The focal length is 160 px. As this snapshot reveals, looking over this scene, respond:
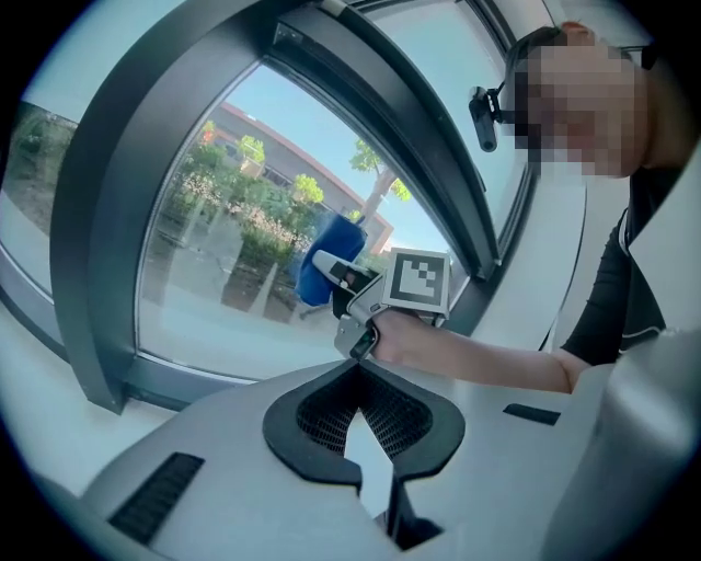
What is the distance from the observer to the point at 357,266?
206 mm

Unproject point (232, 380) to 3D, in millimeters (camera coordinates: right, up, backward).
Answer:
(-271, -228, -285)

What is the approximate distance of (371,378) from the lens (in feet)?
0.28

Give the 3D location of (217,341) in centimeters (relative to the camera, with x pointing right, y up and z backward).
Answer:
(-28.8, -13.2, -27.7)

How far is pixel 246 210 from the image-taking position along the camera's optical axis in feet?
0.77

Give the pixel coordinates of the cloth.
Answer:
(342, 238)

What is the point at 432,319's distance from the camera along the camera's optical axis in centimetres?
17.9

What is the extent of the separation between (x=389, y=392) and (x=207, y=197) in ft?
1.08

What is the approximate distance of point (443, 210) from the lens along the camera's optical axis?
0.35 m

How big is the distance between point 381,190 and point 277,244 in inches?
9.47

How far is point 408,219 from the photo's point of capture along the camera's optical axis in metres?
0.39

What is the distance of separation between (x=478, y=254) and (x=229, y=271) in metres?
0.62

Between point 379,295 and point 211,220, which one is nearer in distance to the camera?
point 379,295

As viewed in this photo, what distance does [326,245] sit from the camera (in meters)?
0.24

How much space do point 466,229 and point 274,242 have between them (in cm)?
42.8

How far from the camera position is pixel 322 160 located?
253 mm

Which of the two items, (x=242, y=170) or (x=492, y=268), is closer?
(x=242, y=170)
